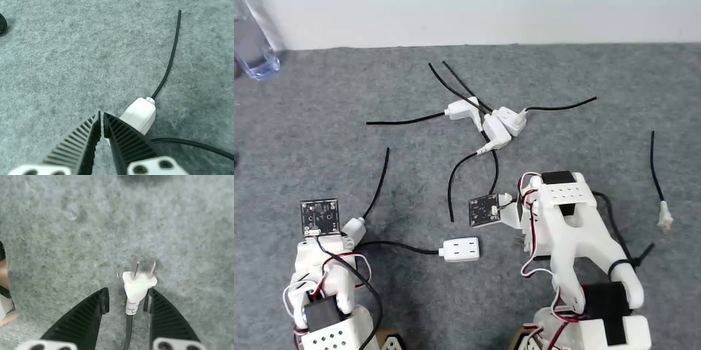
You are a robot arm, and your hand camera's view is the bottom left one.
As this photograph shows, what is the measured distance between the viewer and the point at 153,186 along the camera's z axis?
11.4 cm

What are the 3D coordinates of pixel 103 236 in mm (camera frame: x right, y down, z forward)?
(-10, -20, 134)

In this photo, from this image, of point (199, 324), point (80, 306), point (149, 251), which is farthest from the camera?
point (199, 324)

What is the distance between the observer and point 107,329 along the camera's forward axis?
180 mm

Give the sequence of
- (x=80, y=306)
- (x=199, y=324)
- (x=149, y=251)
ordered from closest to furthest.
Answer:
(x=80, y=306) → (x=149, y=251) → (x=199, y=324)

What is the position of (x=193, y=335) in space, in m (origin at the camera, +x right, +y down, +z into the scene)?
(0.037, 0.036, 0.080)

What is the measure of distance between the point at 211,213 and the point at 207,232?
0.013 meters

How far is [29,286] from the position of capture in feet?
0.539

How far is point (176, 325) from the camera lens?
0.087 m

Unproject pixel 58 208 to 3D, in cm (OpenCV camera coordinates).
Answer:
(-4.4, -4.1, 12.7)

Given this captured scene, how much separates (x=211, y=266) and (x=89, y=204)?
0.354 feet

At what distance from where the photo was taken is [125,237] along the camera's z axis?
132mm

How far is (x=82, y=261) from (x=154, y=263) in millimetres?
62

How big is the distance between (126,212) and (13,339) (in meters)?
0.207

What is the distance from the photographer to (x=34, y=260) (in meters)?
0.151

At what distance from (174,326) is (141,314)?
0.265ft

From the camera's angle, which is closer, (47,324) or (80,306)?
(80,306)

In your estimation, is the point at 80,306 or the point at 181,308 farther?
the point at 181,308

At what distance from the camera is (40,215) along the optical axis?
5.18 inches

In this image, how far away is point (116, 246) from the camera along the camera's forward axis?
0.136m

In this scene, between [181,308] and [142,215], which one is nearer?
[142,215]

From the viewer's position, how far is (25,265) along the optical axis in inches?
6.07

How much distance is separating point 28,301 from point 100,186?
0.137 meters
